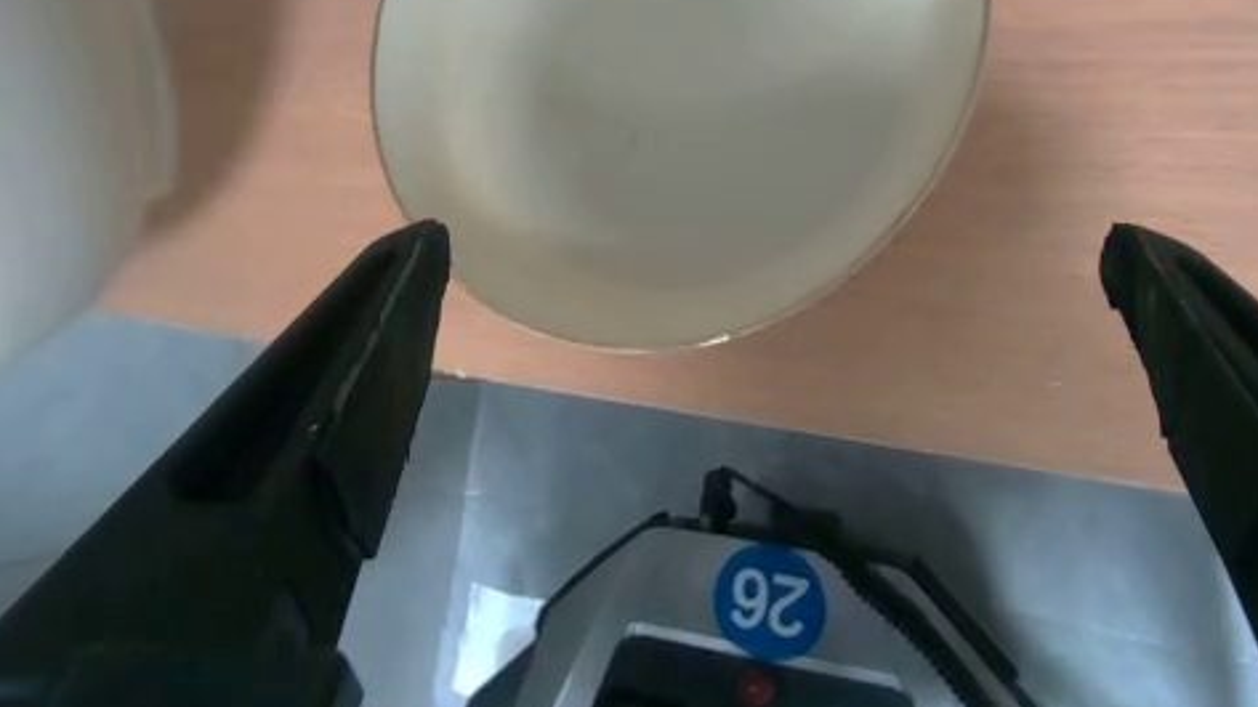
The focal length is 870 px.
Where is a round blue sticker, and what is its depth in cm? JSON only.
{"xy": [769, 602], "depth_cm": 76.5}
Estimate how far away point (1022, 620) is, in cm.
85.5
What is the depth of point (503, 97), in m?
0.227
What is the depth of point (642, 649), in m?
0.793
